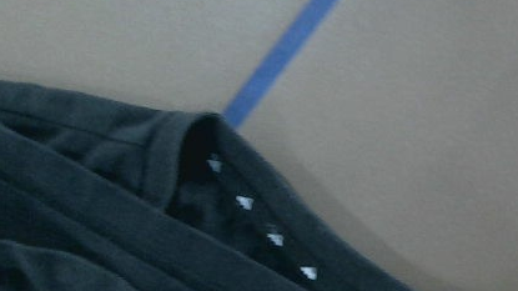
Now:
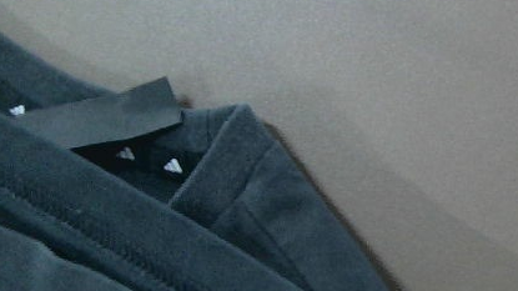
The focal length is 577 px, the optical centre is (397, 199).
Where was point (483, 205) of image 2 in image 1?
out of view
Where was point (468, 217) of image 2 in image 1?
out of view
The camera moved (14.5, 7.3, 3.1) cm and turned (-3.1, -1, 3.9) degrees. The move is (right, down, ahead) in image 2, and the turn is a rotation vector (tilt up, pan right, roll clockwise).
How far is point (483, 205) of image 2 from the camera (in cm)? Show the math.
Match in image 1: out of view, so can't triangulate
Estimated depth: about 18.3 cm
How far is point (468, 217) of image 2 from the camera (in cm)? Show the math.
Match in image 1: out of view, so can't triangulate
Estimated depth: about 18.3 cm
